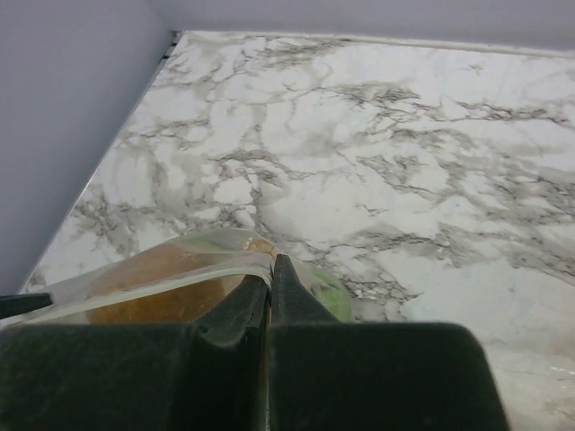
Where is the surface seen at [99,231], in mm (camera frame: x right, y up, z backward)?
(-276, -20, -507)

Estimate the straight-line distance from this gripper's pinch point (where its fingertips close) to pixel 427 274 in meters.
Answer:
0.225

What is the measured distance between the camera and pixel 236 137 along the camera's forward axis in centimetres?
47.9

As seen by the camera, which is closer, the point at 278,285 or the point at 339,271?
the point at 278,285

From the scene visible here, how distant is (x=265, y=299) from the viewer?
0.097 meters

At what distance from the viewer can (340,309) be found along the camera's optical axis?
0.335 m

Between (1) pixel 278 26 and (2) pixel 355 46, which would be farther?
(1) pixel 278 26

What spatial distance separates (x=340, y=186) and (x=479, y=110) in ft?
0.543

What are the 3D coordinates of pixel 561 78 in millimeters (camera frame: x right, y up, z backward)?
(274, 140, -351)

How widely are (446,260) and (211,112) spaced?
37.5 cm

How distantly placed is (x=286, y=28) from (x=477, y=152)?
1.113 feet

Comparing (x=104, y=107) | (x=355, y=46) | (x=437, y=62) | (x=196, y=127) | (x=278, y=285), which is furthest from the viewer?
(x=104, y=107)

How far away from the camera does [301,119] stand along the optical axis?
1.476 ft

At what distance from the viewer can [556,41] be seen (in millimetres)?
364

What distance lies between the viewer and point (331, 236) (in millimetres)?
375

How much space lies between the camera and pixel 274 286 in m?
0.106

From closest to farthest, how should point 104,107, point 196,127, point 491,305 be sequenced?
point 491,305
point 196,127
point 104,107

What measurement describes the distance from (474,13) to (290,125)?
0.237 m

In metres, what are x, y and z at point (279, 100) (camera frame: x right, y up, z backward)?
(-0.014, 0.159, -0.477)

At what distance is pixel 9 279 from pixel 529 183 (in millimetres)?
710

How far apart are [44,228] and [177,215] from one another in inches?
10.86

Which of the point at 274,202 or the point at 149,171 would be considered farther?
the point at 149,171

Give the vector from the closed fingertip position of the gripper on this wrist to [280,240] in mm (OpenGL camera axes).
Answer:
(-4, -6, -247)

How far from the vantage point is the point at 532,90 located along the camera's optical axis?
0.357m

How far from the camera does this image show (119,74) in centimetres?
60.5

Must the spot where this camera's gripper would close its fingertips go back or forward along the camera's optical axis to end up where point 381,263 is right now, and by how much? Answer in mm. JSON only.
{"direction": "forward", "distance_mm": 197}

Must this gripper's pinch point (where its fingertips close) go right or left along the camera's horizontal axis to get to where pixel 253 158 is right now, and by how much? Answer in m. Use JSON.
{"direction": "left", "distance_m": 0.040}
